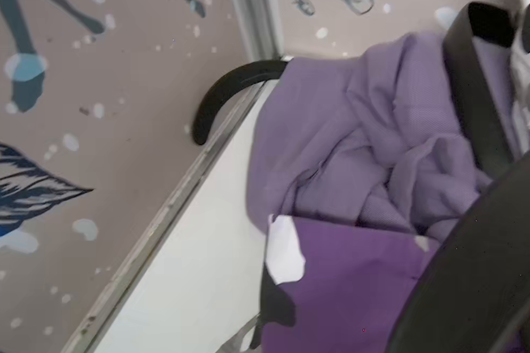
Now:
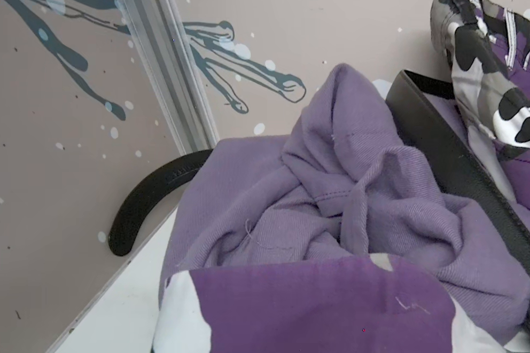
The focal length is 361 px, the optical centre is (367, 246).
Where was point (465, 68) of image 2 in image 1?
[526, 49]
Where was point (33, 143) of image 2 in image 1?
[141, 48]
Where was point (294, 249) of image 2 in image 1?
[356, 200]
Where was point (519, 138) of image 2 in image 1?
out of view
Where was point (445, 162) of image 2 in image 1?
[485, 140]
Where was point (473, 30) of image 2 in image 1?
out of view
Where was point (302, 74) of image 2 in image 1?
out of view
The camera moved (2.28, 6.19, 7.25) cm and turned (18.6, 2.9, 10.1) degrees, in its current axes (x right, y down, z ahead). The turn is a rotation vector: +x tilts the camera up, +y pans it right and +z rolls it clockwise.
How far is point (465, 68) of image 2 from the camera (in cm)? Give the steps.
In image 1: (526, 49)
Lens distortion: small, but non-square pixels can throw off triangulation
Depth by eye ≈ 28.5 cm
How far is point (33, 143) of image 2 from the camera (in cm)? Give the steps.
In image 1: (141, 48)
Lens distortion: small, but non-square pixels can throw off triangulation
Depth by eye ≈ 30.7 cm
